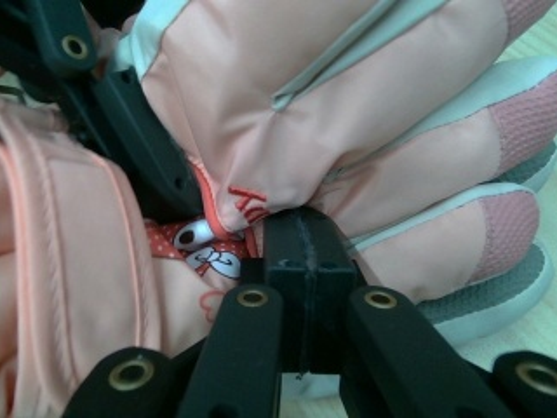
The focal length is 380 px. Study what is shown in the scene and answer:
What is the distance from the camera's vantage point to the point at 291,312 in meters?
0.075

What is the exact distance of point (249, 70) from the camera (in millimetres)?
84

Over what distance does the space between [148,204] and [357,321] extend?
0.062 m

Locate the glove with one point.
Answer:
(305, 114)

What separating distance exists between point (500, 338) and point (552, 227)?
0.141 feet

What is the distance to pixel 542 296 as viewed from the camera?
0.120m

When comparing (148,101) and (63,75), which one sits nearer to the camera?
(63,75)

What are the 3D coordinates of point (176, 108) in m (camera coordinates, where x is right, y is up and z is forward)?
(-0.026, 0.025, 0.094)

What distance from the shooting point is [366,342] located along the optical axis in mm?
61

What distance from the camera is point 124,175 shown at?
9.7cm

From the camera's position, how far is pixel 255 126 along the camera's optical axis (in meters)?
0.091

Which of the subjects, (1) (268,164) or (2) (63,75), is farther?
(1) (268,164)

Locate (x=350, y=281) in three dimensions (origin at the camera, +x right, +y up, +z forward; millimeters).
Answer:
(14, -14, 74)

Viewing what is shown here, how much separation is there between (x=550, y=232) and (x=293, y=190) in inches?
3.87

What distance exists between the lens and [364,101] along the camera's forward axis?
87 millimetres

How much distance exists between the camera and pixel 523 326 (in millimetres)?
119

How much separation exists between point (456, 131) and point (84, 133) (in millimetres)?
96
